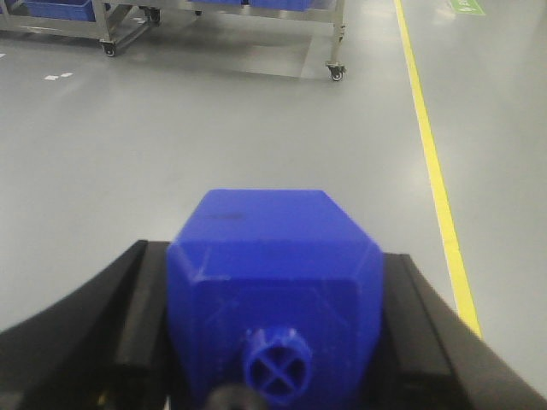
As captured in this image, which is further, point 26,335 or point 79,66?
point 79,66

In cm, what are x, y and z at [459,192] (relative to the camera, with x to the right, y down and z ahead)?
(78.1, 2.9, 168.2)

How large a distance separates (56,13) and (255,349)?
3.100 metres

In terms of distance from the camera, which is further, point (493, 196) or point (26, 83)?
point (26, 83)

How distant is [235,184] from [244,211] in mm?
1612

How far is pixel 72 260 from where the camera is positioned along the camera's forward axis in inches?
54.77

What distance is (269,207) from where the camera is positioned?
0.108 metres

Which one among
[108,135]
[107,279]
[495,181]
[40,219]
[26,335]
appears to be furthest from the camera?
[108,135]

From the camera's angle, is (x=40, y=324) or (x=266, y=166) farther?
(x=266, y=166)

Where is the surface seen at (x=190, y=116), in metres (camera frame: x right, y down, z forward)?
(-0.368, -0.351, 2.143)

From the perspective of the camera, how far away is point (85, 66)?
2.590m

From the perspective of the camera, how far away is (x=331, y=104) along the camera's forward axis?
7.380ft

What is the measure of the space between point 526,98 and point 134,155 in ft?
6.792

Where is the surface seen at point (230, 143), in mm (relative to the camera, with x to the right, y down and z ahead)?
(-151, -198, 1961)

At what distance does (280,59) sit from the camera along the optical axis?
2704 mm

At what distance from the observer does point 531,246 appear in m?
1.459

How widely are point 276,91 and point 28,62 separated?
155.3cm

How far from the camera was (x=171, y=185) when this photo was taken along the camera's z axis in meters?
1.709

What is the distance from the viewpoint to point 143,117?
212.8 cm

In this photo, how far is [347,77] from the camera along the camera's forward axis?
2504 millimetres

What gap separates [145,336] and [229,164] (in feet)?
5.762

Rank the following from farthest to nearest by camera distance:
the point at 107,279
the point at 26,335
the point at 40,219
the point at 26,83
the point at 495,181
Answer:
1. the point at 26,83
2. the point at 495,181
3. the point at 40,219
4. the point at 107,279
5. the point at 26,335

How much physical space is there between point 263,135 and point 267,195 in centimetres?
191.4
